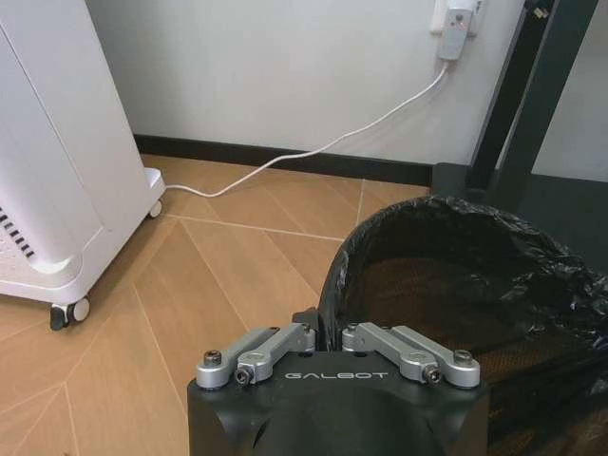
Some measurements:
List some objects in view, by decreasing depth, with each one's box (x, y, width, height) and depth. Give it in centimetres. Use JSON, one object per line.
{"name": "white power plug", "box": [438, 0, 37, 61], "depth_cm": 66.6}
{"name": "white wheeled appliance", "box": [0, 0, 164, 330], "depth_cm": 57.5}
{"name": "black metal frame", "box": [433, 0, 165, 213], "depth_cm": 45.8}

